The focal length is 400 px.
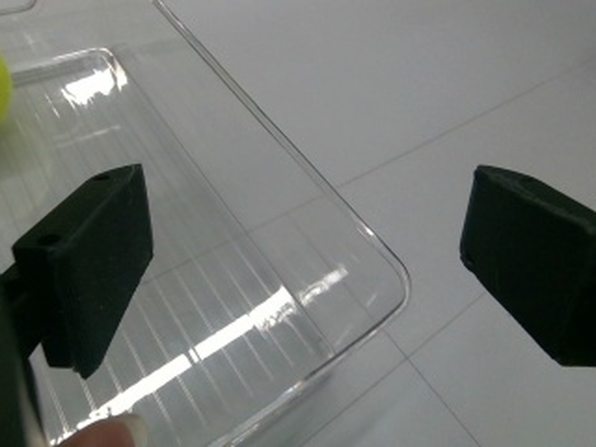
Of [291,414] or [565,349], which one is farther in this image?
[291,414]

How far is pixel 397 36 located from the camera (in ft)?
1.115

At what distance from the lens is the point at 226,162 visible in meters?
0.225

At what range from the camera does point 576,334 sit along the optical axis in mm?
75

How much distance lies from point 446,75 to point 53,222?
316 mm

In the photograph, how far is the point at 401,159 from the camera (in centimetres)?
25.2

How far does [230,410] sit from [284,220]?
94mm

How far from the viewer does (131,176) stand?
0.296 ft

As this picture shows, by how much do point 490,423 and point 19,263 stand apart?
18.2 centimetres

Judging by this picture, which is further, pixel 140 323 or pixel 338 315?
pixel 338 315

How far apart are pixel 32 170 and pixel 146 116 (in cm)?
6.9

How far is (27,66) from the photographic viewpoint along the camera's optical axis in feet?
0.804

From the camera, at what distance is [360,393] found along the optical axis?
0.168 metres

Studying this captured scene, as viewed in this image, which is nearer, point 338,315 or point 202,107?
point 338,315

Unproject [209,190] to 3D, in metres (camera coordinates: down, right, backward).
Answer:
(-0.017, -0.047, -0.212)

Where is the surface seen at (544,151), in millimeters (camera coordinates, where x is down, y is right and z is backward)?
(-50, 170, -285)

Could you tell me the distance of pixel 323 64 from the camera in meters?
0.298
